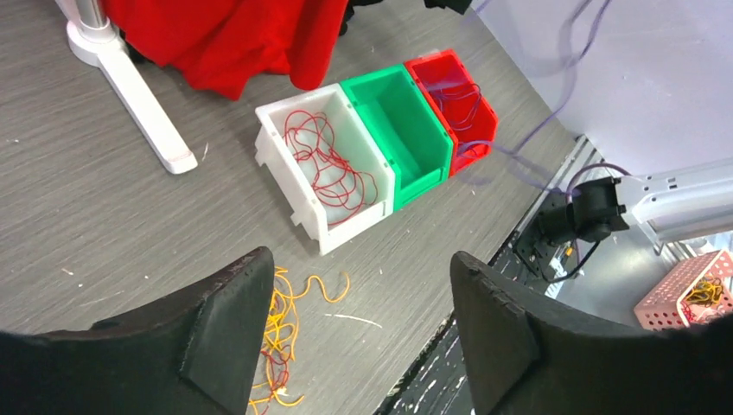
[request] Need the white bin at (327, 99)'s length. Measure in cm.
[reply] I make the white bin at (327, 99) about 18.5 cm.
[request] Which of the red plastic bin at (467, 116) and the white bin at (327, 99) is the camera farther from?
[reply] I think the red plastic bin.
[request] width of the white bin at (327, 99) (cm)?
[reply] Maybe 13.0 cm.
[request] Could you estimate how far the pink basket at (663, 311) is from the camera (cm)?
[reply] It's 67.3 cm away.
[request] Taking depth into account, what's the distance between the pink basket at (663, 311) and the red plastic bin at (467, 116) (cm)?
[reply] Estimated: 50.8 cm.
